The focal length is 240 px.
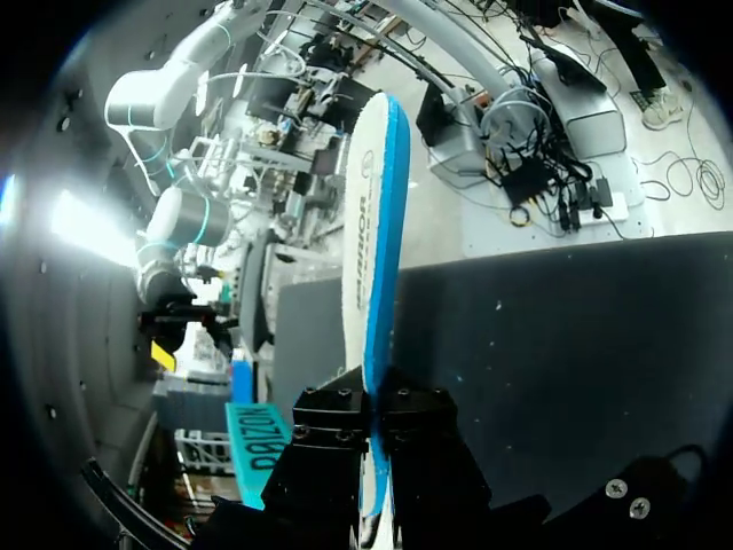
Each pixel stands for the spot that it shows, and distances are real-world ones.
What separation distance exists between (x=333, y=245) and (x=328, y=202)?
1.452 feet

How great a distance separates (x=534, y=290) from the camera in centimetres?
14.3

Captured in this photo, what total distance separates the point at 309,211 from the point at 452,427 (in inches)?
119.72

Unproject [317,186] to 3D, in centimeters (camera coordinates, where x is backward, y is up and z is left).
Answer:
(-216.3, 92.1, 53.4)

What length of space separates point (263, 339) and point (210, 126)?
16.116 feet

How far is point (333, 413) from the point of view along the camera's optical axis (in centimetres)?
6.8

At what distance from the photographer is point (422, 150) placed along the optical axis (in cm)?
138.7

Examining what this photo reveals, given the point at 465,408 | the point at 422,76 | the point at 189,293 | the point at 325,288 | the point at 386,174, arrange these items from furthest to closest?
the point at 422,76, the point at 325,288, the point at 189,293, the point at 465,408, the point at 386,174

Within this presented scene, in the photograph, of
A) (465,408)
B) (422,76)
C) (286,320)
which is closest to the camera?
(465,408)

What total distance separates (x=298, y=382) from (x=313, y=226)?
2367 millimetres

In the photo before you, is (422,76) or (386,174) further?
(422,76)

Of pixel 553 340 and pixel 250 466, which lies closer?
pixel 553 340

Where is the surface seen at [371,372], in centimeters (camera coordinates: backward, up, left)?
(-9.0, -3.5, 0.1)

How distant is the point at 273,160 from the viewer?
182.6 centimetres

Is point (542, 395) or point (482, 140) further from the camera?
point (482, 140)

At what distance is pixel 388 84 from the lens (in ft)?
6.456

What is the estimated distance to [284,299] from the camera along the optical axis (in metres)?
0.672

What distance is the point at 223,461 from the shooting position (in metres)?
2.448

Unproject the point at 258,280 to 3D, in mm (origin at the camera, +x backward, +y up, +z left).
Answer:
(-1276, 10, 657)

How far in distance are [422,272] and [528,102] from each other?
739mm

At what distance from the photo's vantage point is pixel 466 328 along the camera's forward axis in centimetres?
18.7

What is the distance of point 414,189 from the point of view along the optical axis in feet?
4.588

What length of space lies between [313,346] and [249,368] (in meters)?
1.194
